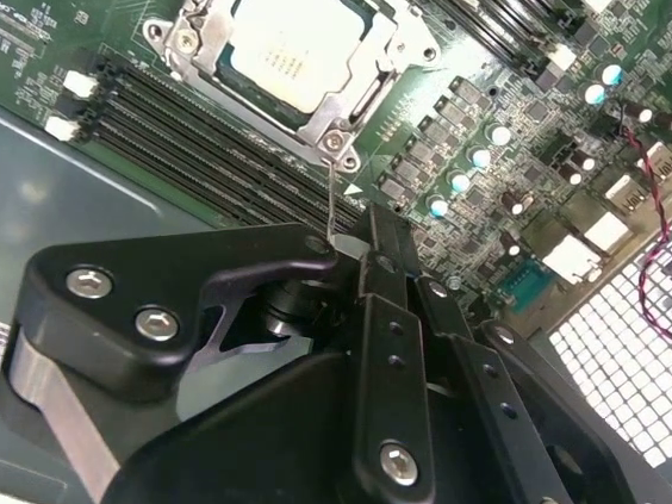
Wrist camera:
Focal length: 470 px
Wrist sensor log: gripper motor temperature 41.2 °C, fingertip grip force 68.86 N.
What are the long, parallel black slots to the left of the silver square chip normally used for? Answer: Holding memory modules
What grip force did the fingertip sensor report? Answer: 68.86 N
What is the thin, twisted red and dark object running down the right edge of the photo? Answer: Wire
If I'm looking through this camera, how far away is the cpu near <290, 48>? Answer: around 18.6 centimeters
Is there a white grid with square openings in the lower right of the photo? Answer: Yes, a white grid with square openings is in the lower right.
